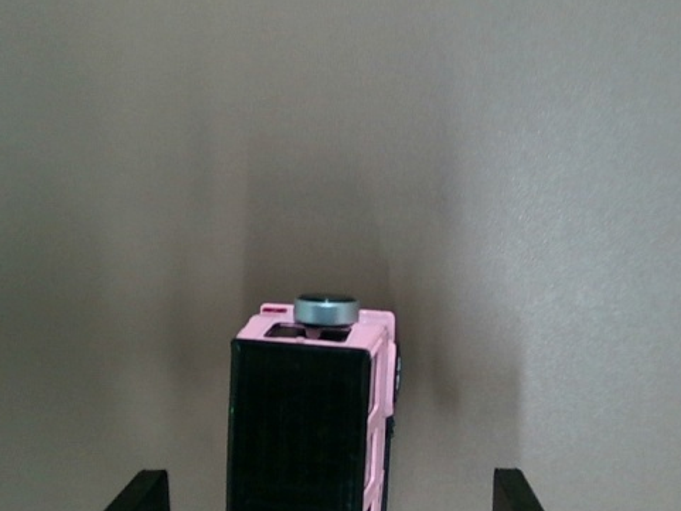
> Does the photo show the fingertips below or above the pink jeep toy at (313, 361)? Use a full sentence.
In the photo, the fingertips are below the pink jeep toy at (313, 361).
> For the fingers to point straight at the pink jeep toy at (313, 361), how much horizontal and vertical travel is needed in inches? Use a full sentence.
The end effector points straight at the pink jeep toy at (313, 361) after shifting 0.2 inches to the left and 1.5 inches up.
